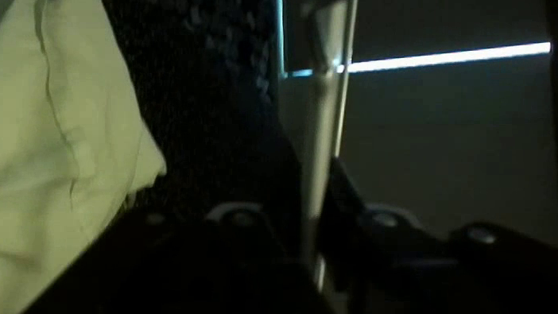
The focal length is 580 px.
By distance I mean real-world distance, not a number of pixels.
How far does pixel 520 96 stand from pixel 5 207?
1.446 m

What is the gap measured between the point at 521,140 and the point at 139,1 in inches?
43.04

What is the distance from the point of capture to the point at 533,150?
5.139ft

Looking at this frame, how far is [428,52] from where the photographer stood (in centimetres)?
163.1

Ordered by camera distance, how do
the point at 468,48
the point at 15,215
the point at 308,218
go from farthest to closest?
the point at 468,48, the point at 15,215, the point at 308,218

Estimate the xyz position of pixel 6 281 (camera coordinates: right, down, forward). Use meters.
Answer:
(-0.180, 0.083, 0.371)

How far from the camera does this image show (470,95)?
5.259 feet

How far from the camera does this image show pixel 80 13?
17.22 inches

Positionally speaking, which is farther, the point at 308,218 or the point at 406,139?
the point at 406,139

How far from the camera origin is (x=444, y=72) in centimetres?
161.8

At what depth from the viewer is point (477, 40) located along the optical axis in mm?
1598

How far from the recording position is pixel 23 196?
38.1cm

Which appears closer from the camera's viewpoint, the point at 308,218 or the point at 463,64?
the point at 308,218

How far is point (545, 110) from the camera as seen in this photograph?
1.558 meters

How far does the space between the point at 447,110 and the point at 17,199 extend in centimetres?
139.2

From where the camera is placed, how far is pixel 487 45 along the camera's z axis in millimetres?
1592

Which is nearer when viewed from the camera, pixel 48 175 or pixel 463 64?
pixel 48 175

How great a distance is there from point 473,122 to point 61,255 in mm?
1378

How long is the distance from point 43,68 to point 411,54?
53.84 inches

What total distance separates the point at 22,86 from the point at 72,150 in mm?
58

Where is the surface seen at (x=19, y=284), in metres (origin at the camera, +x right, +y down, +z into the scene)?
(-0.174, 0.087, 0.377)

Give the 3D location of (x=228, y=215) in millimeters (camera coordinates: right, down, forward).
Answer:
(-11, 13, 127)

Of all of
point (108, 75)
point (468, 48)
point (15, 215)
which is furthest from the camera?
point (468, 48)
